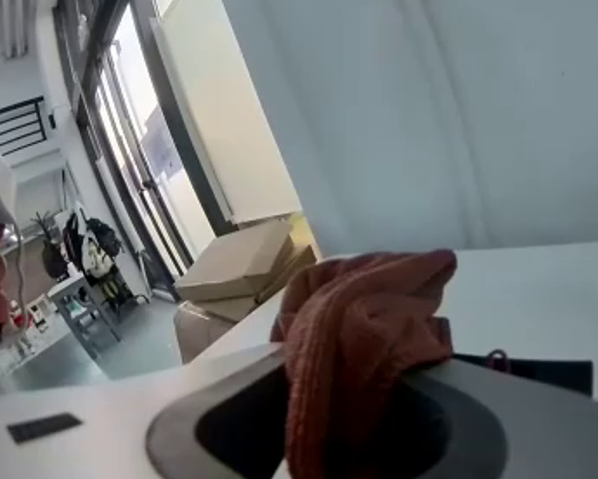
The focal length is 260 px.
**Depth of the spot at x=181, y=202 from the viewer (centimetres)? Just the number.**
163

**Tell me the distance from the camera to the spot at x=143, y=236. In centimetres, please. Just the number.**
235

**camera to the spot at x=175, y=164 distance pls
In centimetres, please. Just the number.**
145

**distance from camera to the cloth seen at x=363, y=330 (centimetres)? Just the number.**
8

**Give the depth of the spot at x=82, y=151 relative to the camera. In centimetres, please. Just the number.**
253

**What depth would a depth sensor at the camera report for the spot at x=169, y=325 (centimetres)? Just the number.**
228

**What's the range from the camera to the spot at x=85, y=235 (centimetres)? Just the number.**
241

